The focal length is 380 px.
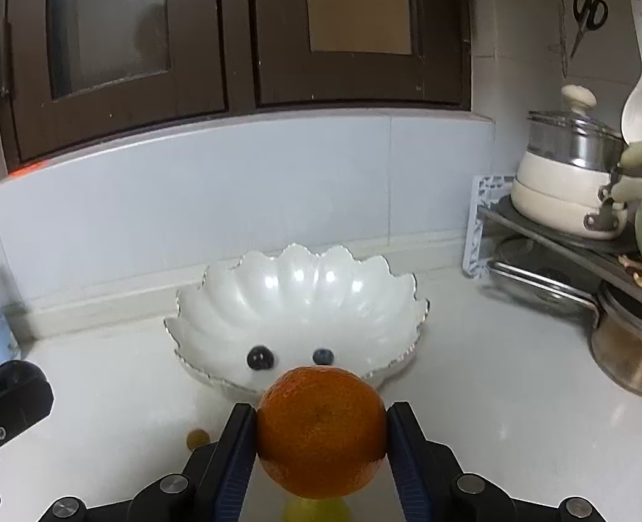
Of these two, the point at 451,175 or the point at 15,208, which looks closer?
the point at 15,208

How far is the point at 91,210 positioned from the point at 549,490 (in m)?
0.603

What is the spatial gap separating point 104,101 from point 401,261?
1.665ft

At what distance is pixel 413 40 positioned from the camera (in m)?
0.526

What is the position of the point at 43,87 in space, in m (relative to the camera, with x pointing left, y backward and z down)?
(0.400, -0.401, -0.271)

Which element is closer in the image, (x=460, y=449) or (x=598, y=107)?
(x=460, y=449)

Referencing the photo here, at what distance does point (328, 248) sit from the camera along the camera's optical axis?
556 mm

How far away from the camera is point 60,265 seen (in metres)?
0.453

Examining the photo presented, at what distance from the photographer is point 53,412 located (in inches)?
13.03

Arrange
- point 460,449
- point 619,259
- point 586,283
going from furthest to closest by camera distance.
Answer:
1. point 586,283
2. point 619,259
3. point 460,449

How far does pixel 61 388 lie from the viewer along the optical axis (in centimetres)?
36.7

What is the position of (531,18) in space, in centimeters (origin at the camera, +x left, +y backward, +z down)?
(-34.0, -45.9, -41.3)

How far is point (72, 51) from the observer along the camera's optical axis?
0.401 metres

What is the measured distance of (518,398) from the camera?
33.6 cm

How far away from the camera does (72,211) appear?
430 millimetres

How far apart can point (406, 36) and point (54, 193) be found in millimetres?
566

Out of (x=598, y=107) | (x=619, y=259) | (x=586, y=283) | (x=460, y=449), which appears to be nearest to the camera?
(x=460, y=449)

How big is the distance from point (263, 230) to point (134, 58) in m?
0.324

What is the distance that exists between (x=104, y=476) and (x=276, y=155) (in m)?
0.419

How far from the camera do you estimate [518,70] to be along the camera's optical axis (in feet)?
1.646

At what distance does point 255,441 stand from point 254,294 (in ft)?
1.303

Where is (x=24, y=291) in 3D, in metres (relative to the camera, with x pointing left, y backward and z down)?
(0.451, -0.447, 0.030)

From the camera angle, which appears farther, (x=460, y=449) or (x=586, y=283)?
(x=586, y=283)
